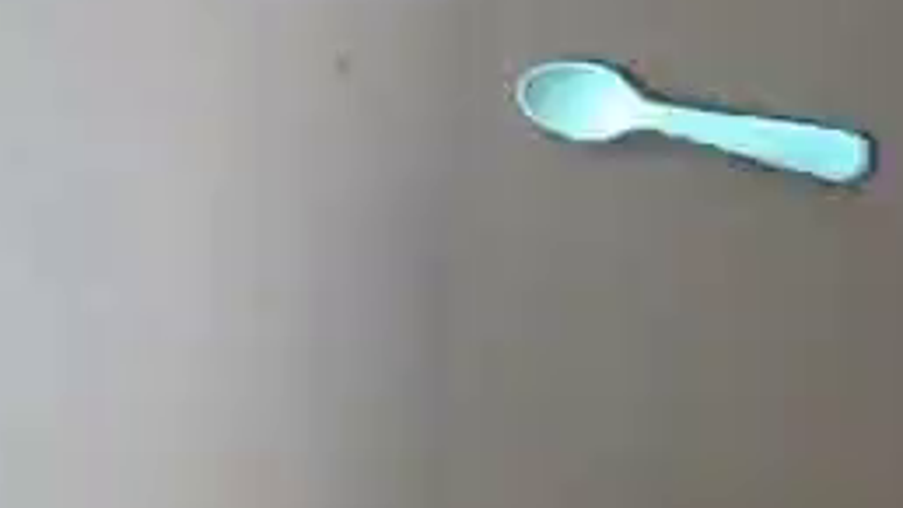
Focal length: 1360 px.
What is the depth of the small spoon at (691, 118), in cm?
60.2
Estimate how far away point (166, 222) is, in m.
0.612
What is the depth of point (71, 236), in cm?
61.4
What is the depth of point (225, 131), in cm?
60.3
